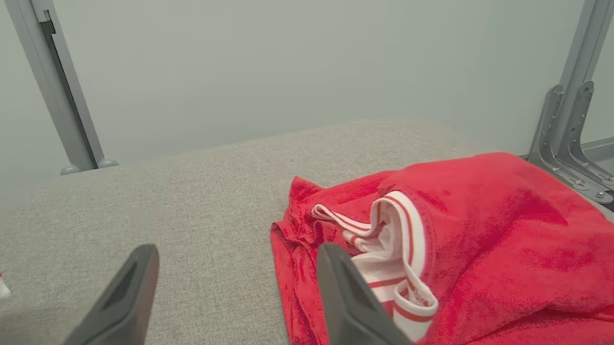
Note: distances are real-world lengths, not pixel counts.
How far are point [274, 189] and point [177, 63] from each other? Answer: 0.452m
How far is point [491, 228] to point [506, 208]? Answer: 0.025m
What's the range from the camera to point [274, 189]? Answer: 0.344m
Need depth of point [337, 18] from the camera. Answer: 0.753m
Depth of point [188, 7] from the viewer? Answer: 0.659m
